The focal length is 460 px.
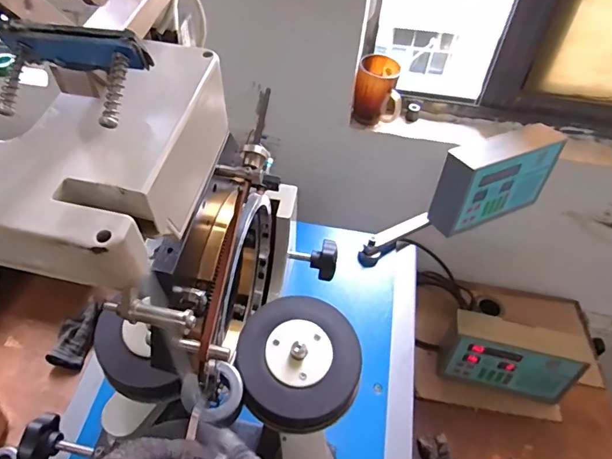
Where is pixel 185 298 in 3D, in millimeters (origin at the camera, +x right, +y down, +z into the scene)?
(-111, 62, 415)

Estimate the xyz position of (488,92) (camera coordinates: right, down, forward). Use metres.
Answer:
(0.353, -0.269, 0.893)

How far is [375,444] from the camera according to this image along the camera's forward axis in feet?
2.206

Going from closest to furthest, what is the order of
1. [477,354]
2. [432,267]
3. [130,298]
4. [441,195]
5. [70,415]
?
[130,298] < [70,415] < [441,195] < [477,354] < [432,267]

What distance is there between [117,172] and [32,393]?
35.51 inches

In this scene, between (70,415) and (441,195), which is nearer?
(70,415)

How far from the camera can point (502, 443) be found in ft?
2.930

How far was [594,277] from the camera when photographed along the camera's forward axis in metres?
1.177

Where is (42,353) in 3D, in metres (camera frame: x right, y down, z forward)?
(-0.550, 0.256, 0.940)

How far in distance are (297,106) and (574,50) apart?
0.512 m

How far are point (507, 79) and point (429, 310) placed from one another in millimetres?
498

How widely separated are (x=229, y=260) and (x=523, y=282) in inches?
35.92

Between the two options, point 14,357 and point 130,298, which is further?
point 14,357

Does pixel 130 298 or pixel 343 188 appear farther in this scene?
pixel 343 188

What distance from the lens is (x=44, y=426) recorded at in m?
0.580

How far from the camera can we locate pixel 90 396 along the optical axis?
666 mm

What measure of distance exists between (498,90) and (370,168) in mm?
282

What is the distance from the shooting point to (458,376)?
95.3cm

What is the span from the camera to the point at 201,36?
1.017ft

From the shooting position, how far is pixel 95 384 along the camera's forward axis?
673 mm

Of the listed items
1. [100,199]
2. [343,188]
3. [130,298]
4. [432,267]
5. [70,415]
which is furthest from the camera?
[432,267]

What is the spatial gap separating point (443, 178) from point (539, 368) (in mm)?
405

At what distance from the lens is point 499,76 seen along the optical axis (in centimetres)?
86.0
